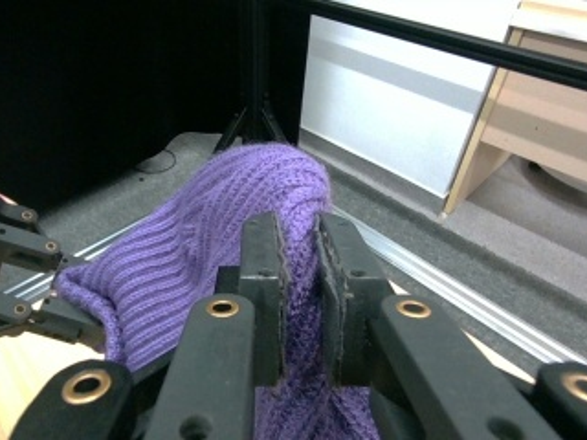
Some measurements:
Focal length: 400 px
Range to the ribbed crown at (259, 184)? about 13.7cm
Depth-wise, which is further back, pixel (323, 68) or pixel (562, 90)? pixel (323, 68)
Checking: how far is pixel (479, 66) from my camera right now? about 119.7cm
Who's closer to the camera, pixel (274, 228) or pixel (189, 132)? pixel (274, 228)
